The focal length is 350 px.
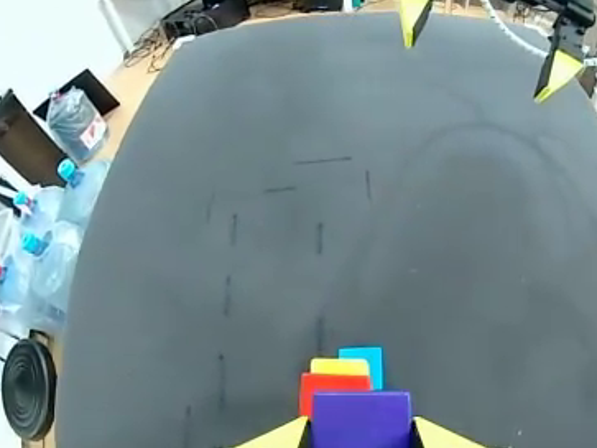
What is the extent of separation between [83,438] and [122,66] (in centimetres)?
284.4

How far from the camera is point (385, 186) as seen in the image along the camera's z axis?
327 mm

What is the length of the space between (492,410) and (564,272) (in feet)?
0.49

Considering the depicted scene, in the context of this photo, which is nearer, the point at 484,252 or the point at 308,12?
the point at 484,252

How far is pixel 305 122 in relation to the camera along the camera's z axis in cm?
39.5

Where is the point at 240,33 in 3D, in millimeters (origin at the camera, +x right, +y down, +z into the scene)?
(-117, -348, 560)

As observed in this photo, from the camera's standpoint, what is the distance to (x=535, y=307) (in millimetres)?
239

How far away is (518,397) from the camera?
205 mm

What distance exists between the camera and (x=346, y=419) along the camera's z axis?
0.293ft

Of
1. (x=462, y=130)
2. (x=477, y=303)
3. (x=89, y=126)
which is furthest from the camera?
(x=89, y=126)

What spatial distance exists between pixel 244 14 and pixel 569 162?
98.44 inches

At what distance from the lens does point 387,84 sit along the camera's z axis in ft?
1.34

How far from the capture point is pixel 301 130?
388mm

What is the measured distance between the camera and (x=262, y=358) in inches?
10.49

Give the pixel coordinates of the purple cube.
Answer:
[359, 437]

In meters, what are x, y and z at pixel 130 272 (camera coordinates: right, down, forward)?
(-0.181, 0.043, 0.339)

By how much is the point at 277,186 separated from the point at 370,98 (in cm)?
16.5

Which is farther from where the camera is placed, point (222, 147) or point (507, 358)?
point (222, 147)
